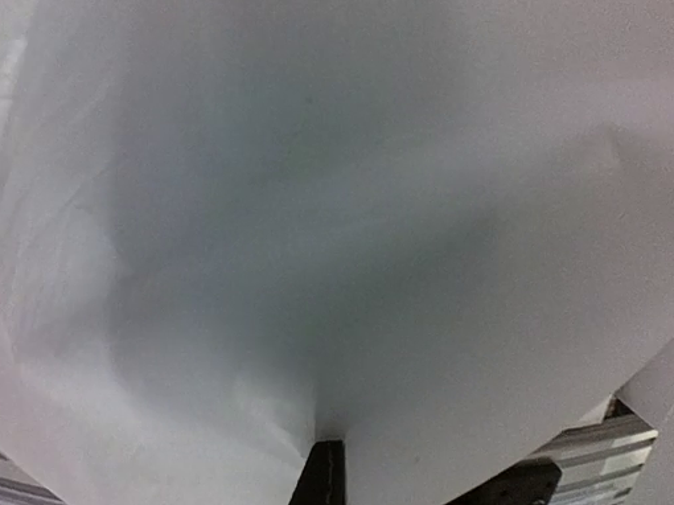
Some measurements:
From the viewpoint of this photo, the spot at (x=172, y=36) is 7 inches away.
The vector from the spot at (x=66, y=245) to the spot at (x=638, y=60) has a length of 13 inches.
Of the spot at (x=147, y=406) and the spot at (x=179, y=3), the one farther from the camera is the spot at (x=147, y=406).
